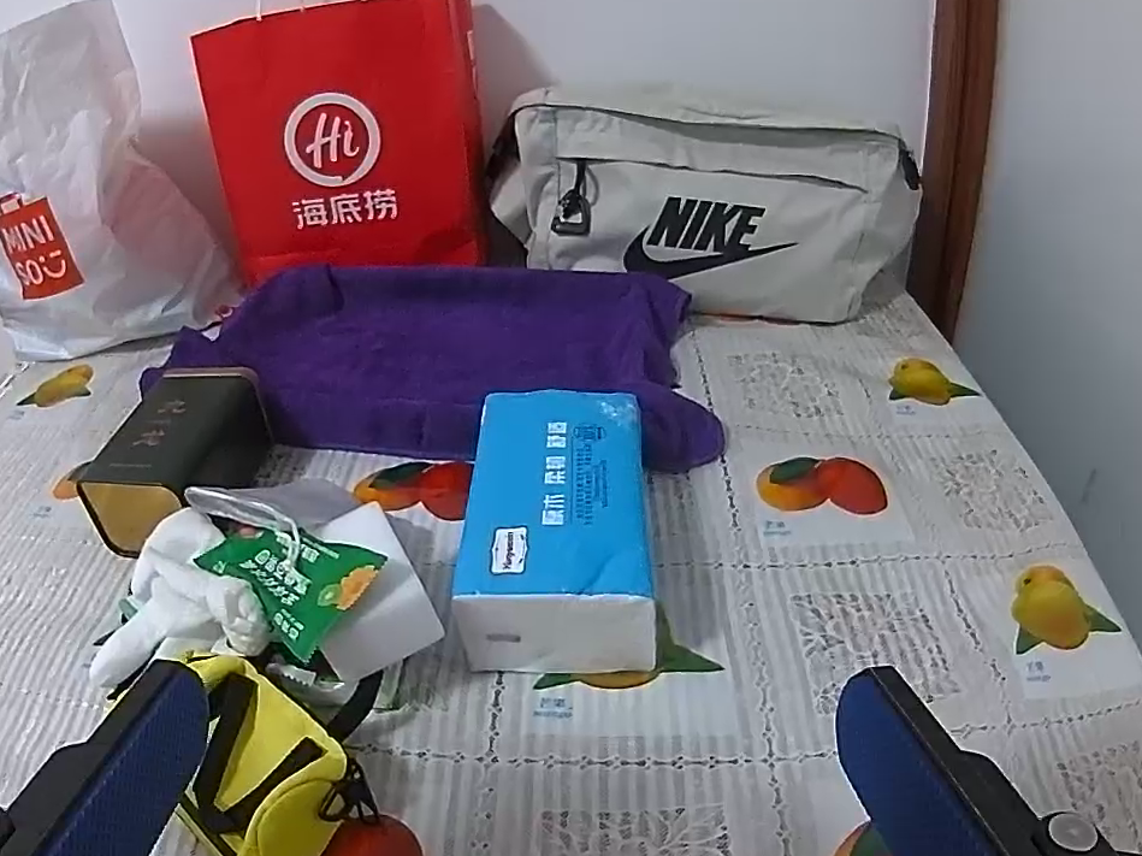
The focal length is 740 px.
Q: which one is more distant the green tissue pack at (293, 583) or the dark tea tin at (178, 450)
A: dark tea tin
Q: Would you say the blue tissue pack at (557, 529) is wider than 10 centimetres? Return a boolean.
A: false
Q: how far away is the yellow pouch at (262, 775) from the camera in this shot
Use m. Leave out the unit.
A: 0.273
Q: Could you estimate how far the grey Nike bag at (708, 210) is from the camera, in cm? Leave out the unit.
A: 56.0
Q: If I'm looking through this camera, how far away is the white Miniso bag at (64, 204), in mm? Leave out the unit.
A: 508
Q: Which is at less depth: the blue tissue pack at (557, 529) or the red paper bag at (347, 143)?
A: blue tissue pack
